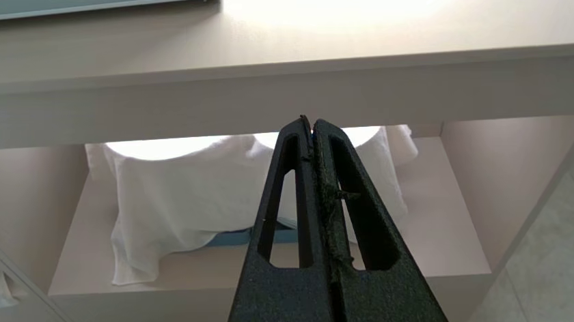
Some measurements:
Query: What is the direct line distance between the spot at pixel (x=126, y=155) and the spot at pixel (x=211, y=144) in m? Answer in a sentence.
Result: As the crow flies, the spot at pixel (x=126, y=155) to the spot at pixel (x=211, y=144) is 0.137m.
Query: What's the z-distance of the spot at pixel (x=211, y=144) from the camera in m? Tell me briefly.
Result: The depth of the spot at pixel (x=211, y=144) is 0.713m.
Query: Camera distance of the spot at pixel (x=410, y=144) in m? Answer in a sentence.
Result: The range from the camera to the spot at pixel (x=410, y=144) is 0.799m.
Query: checking depth order, the spot at pixel (x=64, y=48) or the spot at pixel (x=111, y=318) nearer the camera? Answer in a sentence.
Result: Depth-wise, of the spot at pixel (x=64, y=48) and the spot at pixel (x=111, y=318), the nearer is the spot at pixel (x=64, y=48).
Query: So how far away from us is the spot at pixel (x=422, y=200) in this picture in m? Answer in a sentence.
Result: The spot at pixel (x=422, y=200) lies at roughly 0.927m from the camera.
Query: Estimate depth: the spot at pixel (x=126, y=155). Measure in m. Answer in a sentence.
Result: The spot at pixel (x=126, y=155) lies at roughly 0.704m from the camera.
Query: Please determine how far apart the spot at pixel (x=422, y=200) and the spot at pixel (x=63, y=46) are. Measure in m. Answer in a sentence.
Result: The spot at pixel (x=422, y=200) and the spot at pixel (x=63, y=46) are 0.724m apart.
Query: Depth estimate for the spot at pixel (x=63, y=46), please. Measure in m. Tell me briefly.
Result: The spot at pixel (x=63, y=46) sits 0.465m from the camera.
